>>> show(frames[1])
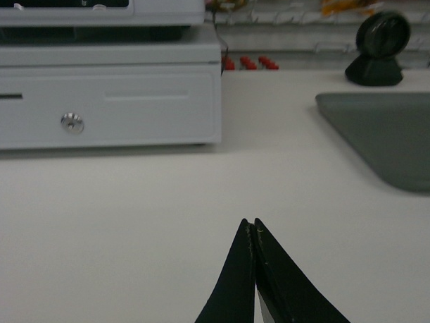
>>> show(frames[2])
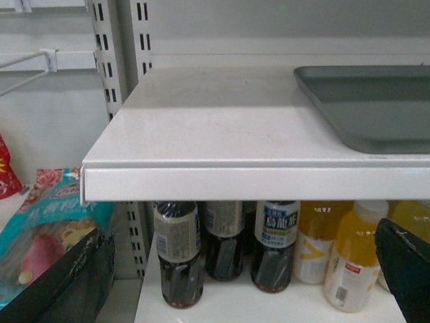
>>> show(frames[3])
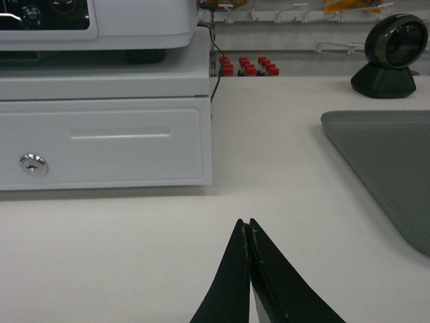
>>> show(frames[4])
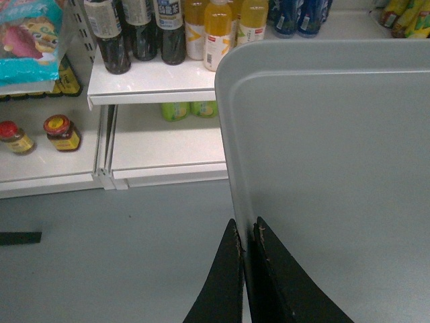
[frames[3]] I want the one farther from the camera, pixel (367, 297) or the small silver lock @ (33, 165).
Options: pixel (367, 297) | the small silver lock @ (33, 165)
the small silver lock @ (33, 165)
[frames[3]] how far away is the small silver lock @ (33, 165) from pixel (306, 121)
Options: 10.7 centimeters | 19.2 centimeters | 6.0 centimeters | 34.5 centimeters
34.5 centimeters
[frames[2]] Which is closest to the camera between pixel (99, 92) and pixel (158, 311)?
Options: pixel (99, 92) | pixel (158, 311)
pixel (158, 311)
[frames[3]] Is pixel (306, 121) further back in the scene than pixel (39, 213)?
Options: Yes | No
Yes
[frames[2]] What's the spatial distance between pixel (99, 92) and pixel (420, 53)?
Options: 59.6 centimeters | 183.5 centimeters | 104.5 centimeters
59.6 centimeters
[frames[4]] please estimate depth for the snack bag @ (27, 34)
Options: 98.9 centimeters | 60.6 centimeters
60.6 centimeters
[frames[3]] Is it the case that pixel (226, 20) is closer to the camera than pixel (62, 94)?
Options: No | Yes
No
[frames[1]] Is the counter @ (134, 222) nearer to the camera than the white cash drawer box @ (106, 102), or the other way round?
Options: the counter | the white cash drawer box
the counter
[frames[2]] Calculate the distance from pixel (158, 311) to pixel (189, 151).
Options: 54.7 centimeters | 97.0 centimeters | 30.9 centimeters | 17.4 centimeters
30.9 centimeters
